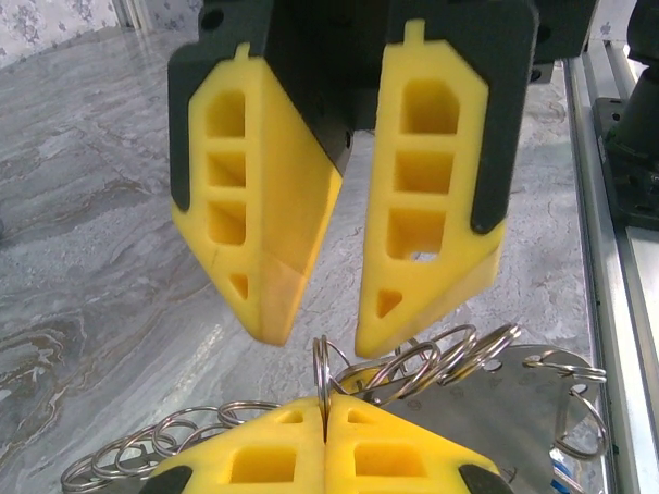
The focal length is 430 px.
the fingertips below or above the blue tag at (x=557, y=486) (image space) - Above.
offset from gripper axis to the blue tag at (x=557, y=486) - Right 0.066 m, down 0.036 m.
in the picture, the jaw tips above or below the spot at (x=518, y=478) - Above.
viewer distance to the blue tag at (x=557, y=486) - 0.118 m.
